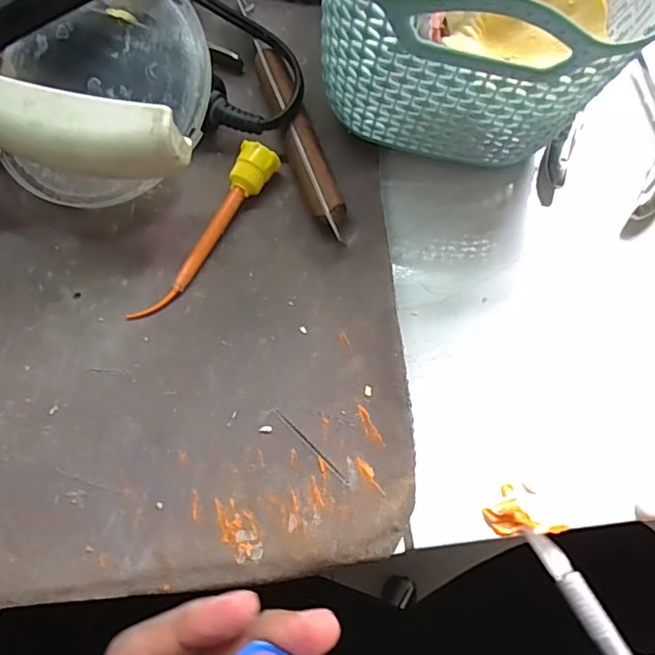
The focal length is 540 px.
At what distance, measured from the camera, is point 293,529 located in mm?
192

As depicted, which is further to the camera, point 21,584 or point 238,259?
point 238,259

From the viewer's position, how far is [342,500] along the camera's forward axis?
195 mm

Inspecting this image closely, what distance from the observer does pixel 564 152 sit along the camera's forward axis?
23.6 cm

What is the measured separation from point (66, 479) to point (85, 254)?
9.2cm

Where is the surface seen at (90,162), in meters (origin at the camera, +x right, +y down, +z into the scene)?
(-0.085, -0.059, 0.193)

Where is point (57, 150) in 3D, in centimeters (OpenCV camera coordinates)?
(-9.6, -6.3, 19.3)

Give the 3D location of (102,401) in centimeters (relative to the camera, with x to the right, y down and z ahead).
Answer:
(-8.6, 2.8, 20.8)

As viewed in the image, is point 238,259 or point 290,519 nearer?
point 290,519

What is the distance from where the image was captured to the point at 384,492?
19.6 cm

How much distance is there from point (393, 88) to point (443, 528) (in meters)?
0.16

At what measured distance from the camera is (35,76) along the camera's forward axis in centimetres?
24.2

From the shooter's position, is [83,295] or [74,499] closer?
[74,499]

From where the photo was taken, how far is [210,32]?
0.27m

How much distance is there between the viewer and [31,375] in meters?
0.21

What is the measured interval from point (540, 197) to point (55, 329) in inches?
8.38

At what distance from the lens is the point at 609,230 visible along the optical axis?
23.7 cm

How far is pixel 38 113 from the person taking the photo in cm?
19.1

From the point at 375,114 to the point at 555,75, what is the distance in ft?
0.22

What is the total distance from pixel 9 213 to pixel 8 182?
15mm

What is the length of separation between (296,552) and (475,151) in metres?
0.17
